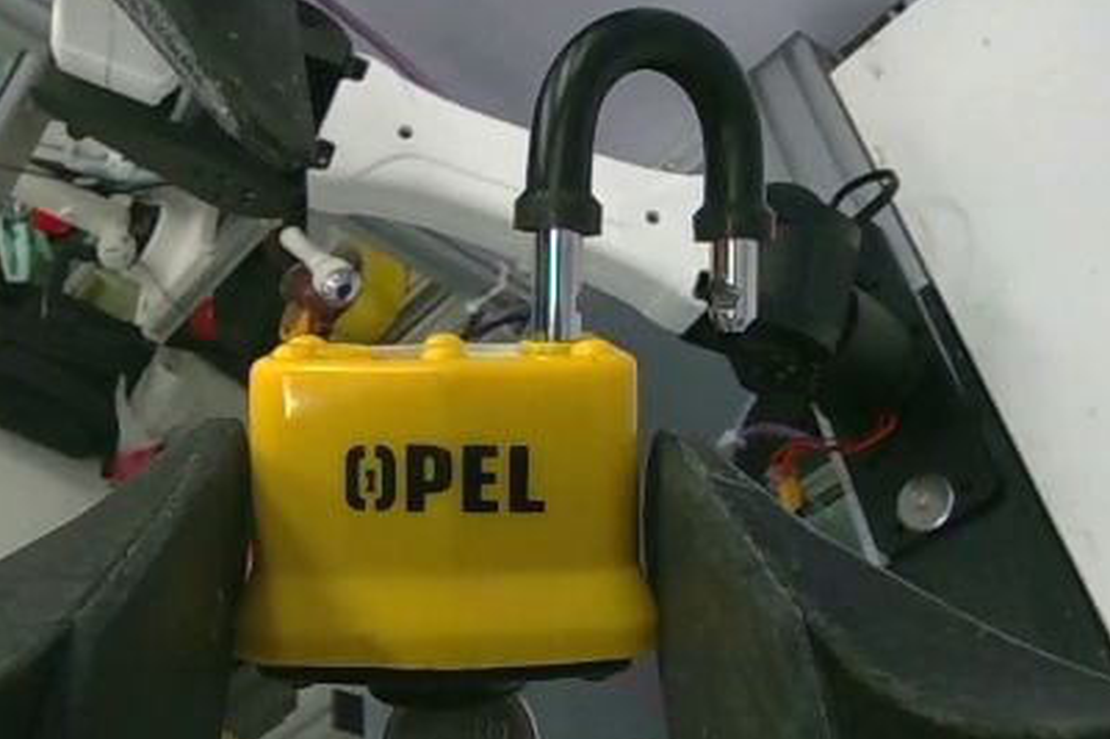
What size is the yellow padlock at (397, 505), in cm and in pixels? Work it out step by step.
Real size: about 4.2 cm
Edge pixels: (253, 505), (635, 505)
Size in the image = 635 - 253 = 382 px
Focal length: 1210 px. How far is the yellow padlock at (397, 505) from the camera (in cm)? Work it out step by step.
Depth = focal length * real size / size in the image = 1210 * 4.2 / 382 = 13.3 cm
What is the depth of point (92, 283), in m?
2.54
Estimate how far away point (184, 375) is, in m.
2.60
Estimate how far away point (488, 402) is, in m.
0.13
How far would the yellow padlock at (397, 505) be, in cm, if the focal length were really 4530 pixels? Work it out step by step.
Depth = focal length * real size / size in the image = 4530 * 4.2 / 382 = 49.8 cm
